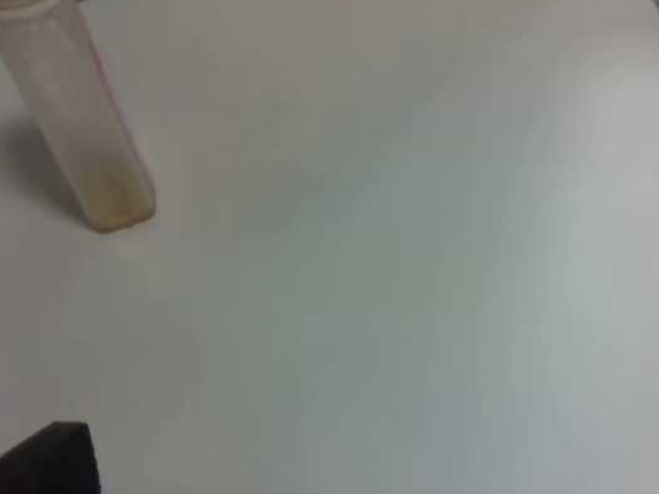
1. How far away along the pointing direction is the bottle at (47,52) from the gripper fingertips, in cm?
28.3 cm
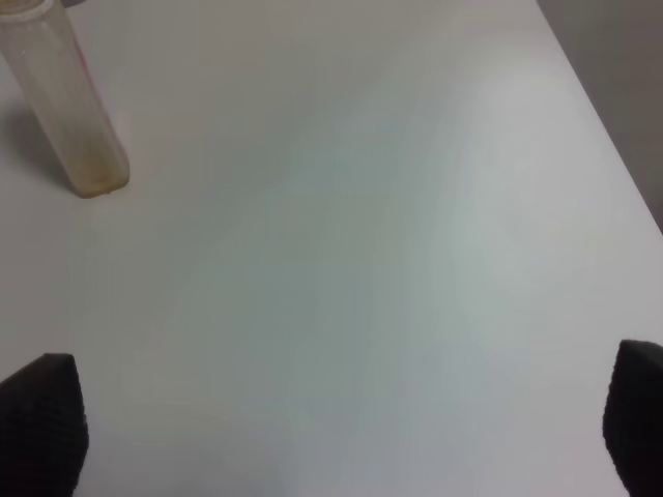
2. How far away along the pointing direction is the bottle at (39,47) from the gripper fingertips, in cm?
28.2 cm
